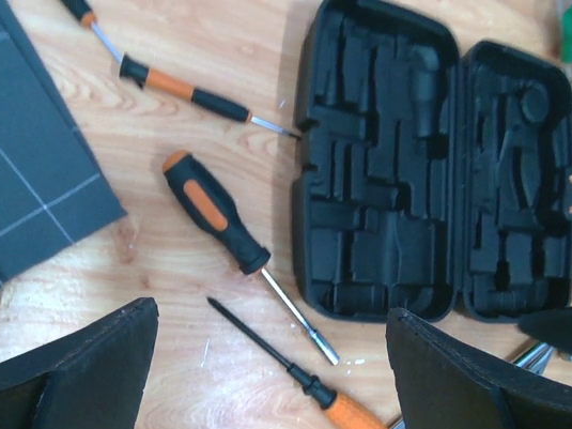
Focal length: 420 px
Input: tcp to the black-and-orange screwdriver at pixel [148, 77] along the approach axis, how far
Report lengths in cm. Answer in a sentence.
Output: The approach depth from the fingertips to the black-and-orange screwdriver at pixel [148, 77] is about 18.7 centimeters.
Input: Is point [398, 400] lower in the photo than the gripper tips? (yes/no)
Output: Yes.
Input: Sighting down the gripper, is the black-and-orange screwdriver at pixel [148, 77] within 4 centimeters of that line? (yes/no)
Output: no
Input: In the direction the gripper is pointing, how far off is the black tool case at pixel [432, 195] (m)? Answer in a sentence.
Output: The black tool case at pixel [432, 195] lies ahead of the gripper tips, along the gripper axis, by 0.190 meters.
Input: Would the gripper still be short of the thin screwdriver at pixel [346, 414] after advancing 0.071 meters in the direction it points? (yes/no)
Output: no
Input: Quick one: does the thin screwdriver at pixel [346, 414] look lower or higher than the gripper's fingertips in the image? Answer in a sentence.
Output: In the image, the thin screwdriver at pixel [346, 414] appears lower than the gripper's fingertips.
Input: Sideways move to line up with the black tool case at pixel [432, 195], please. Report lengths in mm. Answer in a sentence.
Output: To line the gripper up with the black tool case at pixel [432, 195], it needs to move 133 millimeters to the right.
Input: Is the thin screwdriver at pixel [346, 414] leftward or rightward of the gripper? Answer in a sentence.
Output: In the photo, the thin screwdriver at pixel [346, 414] is found to the right of the gripper.
